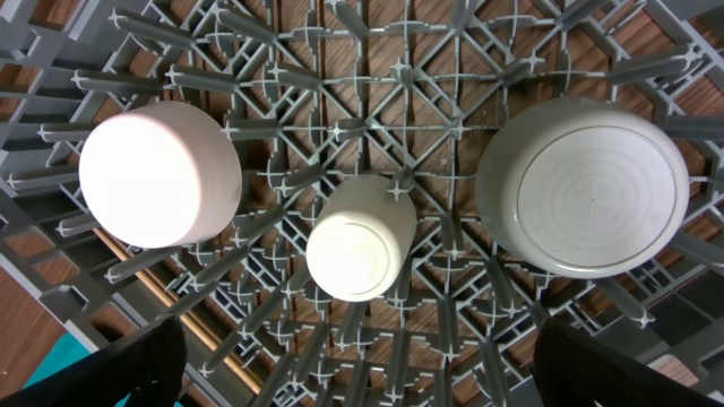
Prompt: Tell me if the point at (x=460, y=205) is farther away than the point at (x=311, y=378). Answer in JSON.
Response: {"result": false}

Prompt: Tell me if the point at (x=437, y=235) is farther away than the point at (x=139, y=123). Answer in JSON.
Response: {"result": true}

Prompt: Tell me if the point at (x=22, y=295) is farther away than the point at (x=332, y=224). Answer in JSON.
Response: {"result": true}

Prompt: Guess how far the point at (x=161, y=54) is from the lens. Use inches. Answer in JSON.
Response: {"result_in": 12.4}

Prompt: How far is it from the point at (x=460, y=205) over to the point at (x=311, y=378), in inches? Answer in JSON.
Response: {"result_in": 9.0}

